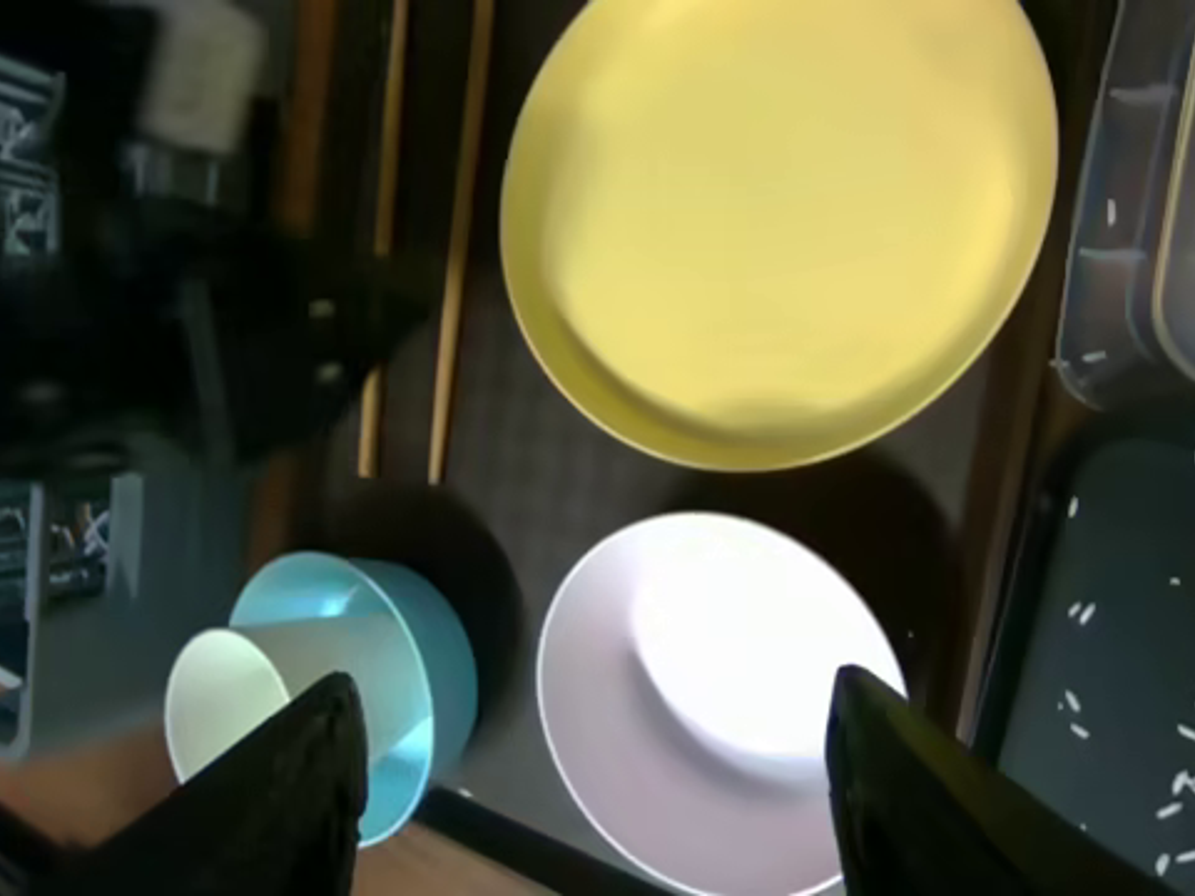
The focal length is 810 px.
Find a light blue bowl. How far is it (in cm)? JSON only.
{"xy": [307, 586], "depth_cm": 34.2}
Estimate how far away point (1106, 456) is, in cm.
23.3
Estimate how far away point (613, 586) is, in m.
0.28
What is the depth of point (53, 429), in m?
0.21
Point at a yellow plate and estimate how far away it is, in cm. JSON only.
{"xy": [782, 165], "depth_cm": 27.5}
